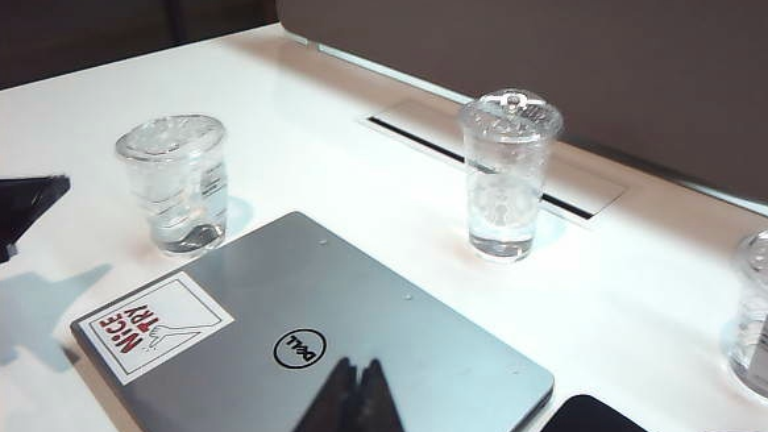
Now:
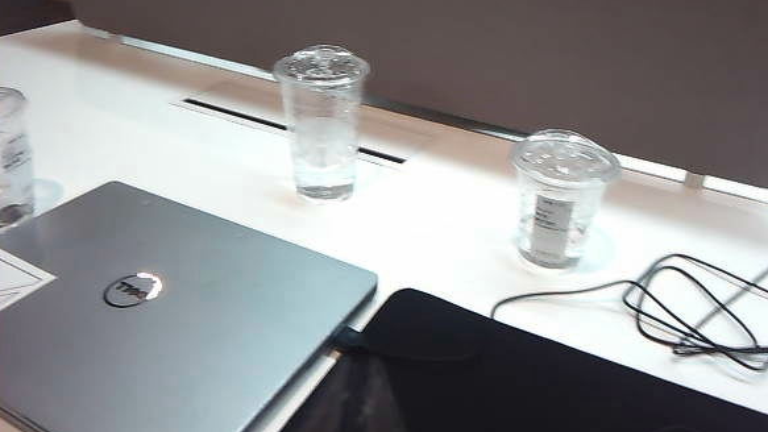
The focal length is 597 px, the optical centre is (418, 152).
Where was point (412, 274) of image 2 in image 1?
[590, 374]
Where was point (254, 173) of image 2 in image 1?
[428, 213]
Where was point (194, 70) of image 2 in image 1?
[380, 84]
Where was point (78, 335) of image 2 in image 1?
[246, 394]
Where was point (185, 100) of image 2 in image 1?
[369, 119]
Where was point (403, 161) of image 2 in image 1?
[591, 216]
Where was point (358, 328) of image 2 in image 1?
out of view
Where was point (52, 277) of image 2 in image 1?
[231, 318]
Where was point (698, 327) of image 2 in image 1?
out of view
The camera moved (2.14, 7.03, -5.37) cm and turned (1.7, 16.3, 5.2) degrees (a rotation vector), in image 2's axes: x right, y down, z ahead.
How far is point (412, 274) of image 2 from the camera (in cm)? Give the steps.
Match in image 1: (590, 374)
Lens distortion: small
With the camera's turn undone = (590, 374) rotated by (-1.7, -16.3, -5.2) degrees = (436, 376)
Disparity in y = 376 - 274 = 102 px
Pixels from centre = 376 - 152 = 224 px
Depth = (focal length × move down - pixels from centre × move ahead) / disparity = (597 × 7.03 - 224 × (-5.37)) / 102 = (4196.91 - (-1202.88)) / 102 = 5399.79 / 102 = 52.9 cm
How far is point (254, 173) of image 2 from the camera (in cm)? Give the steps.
Match in image 1: (428, 213)
Lens distortion: small
With the camera's turn undone = (428, 213) rotated by (-1.7, -16.3, -5.2) degrees = (261, 240)
Disparity in y = 240 - 173 = 67 px
Pixels from centre = 240 - 152 = 88 px
Depth = (focal length × move down - pixels from centre × move ahead) / disparity = (597 × 7.03 - 88 × (-5.37)) / 67 = (4196.91 - (-472.56)) / 67 = 4669.47 / 67 = 69.7 cm
